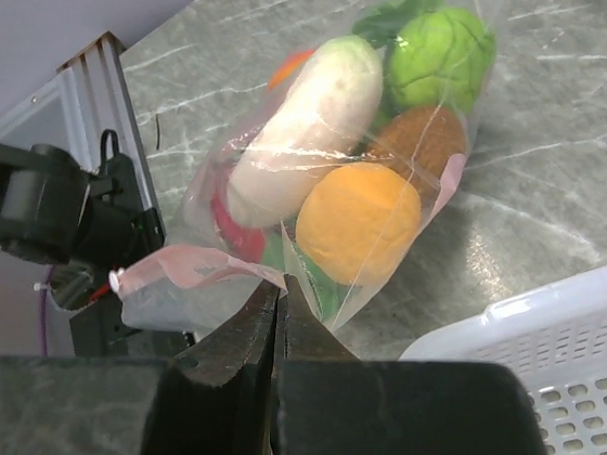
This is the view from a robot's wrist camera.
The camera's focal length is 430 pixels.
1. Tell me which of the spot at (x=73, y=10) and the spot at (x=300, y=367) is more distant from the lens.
spot at (x=73, y=10)
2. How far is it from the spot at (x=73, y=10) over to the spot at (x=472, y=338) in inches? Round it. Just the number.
23
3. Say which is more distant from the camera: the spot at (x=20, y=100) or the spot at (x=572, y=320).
spot at (x=20, y=100)
